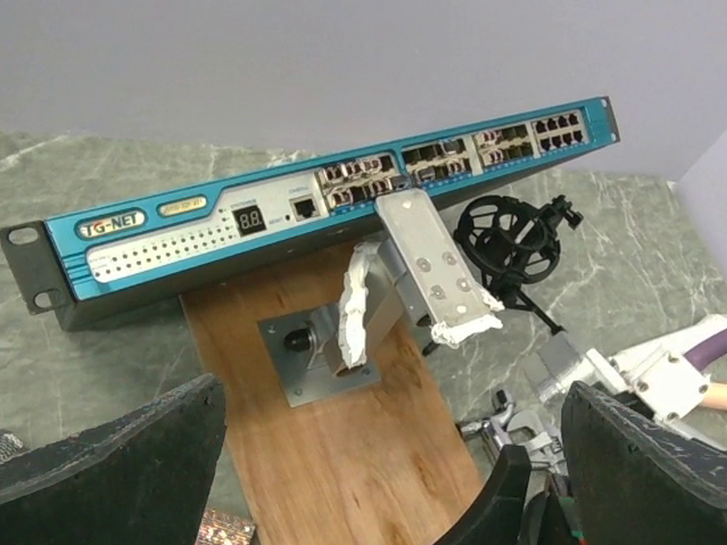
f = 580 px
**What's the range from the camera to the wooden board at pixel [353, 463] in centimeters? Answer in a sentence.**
It's about 54.3 centimeters away.

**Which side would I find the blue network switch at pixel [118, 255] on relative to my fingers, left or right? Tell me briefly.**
Going by the photo, left.

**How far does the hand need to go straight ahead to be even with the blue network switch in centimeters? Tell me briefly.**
12.8 centimeters or so.

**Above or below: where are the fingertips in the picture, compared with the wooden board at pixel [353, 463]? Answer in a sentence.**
In the picture, the fingertips are above the wooden board at pixel [353, 463].

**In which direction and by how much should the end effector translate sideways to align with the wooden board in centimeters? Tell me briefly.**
From here, 5.5 centimeters to the left.

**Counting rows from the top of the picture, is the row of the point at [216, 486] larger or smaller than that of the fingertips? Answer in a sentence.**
The row number is larger for the point at [216, 486].

